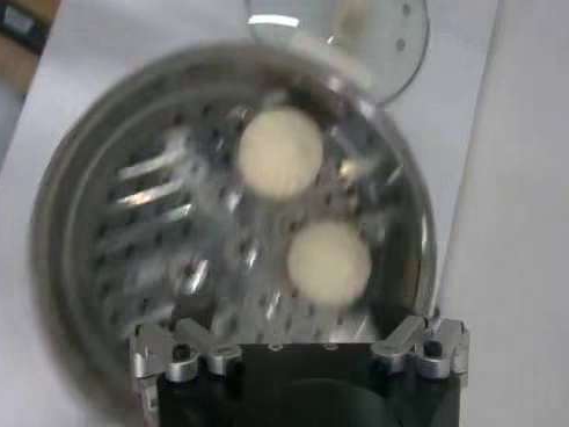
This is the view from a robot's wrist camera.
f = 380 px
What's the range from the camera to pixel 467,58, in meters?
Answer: 0.608 m
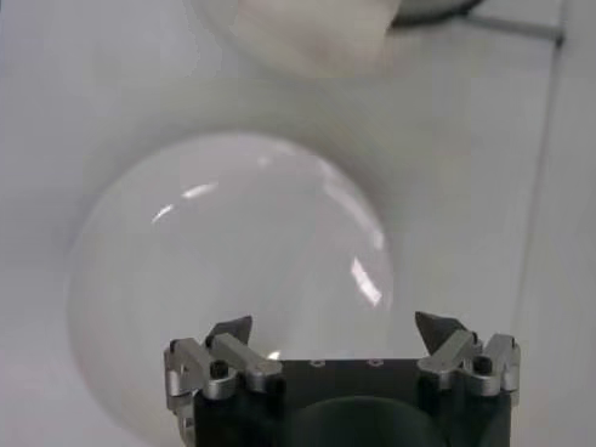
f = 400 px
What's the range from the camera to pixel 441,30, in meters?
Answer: 0.454 m
